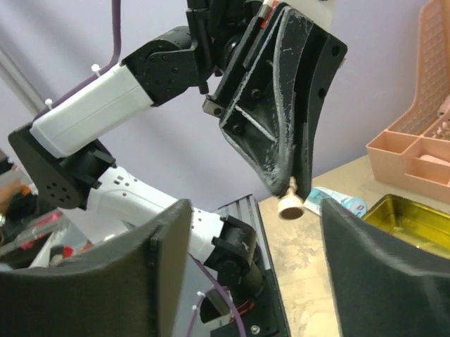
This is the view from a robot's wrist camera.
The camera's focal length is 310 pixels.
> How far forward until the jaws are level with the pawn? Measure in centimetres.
1.7 cm
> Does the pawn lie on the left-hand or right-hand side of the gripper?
right
